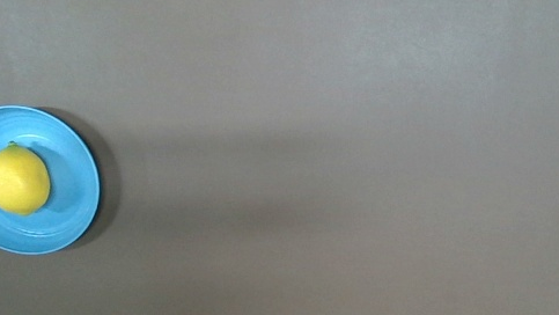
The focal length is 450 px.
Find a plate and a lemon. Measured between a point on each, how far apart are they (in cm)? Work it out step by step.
Plate: at (74, 189), depth ≈ 59.0 cm
Lemon: at (16, 181), depth ≈ 53.4 cm
Offset in the image plane ≈ 3.9 cm
Depth offset = 59.0 - 53.4 = 5.6 cm
Total distance = √(offset in the image plane² + depth offset²) = √(3.9² + 5.6²) = 6.8 cm
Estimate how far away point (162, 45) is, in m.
0.566
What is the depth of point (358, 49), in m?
0.566
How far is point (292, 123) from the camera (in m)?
0.584
